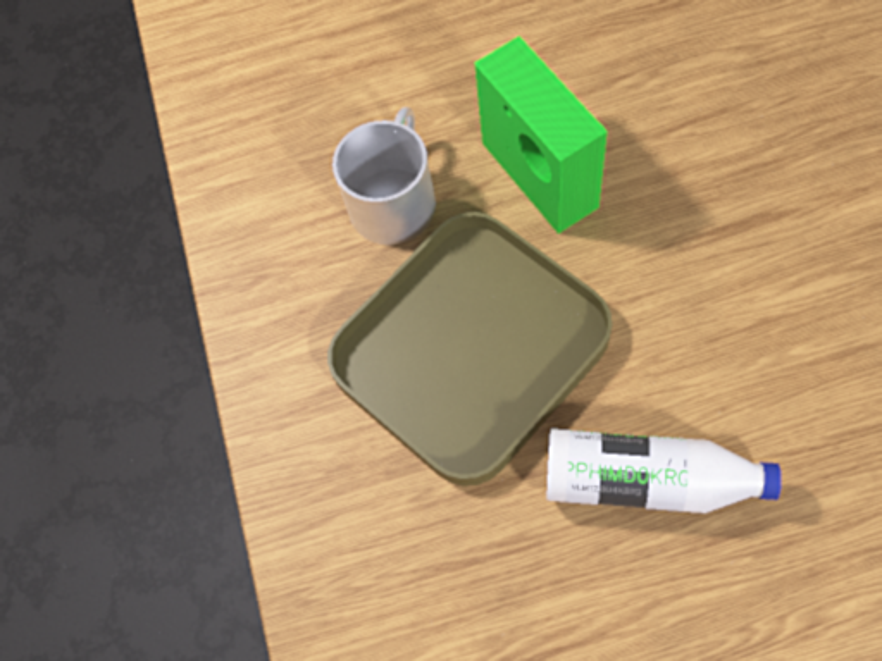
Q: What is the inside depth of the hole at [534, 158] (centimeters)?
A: 1.5
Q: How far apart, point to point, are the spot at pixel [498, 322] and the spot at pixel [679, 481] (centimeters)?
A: 22.2
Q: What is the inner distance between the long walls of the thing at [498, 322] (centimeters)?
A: 18.4
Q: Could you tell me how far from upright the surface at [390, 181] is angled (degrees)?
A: 90
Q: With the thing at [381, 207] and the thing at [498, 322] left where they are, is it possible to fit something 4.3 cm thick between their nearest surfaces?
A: nope
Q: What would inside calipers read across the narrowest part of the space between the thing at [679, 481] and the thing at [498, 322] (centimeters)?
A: 1.5
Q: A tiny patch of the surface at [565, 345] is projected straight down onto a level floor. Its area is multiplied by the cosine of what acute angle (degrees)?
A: 0
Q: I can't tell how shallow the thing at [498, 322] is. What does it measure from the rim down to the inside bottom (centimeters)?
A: 2.3
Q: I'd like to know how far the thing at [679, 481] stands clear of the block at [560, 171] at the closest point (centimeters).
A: 20.3
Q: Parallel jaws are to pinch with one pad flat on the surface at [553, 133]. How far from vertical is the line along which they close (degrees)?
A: 0
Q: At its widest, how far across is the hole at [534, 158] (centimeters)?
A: 4.9
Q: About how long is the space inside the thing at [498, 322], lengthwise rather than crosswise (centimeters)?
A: 20.6
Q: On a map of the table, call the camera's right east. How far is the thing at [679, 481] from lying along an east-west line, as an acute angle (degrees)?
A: 6
